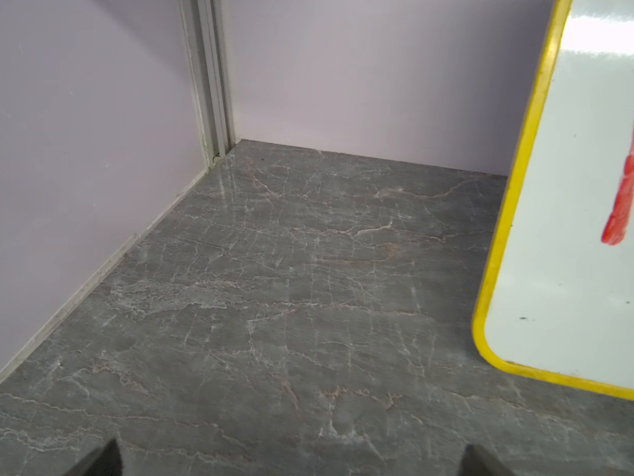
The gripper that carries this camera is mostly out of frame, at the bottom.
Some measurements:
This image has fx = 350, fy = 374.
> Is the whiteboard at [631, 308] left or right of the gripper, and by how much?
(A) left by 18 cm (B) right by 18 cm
(B) right by 18 cm
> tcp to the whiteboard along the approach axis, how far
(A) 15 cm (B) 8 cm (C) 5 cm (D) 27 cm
(B) 8 cm
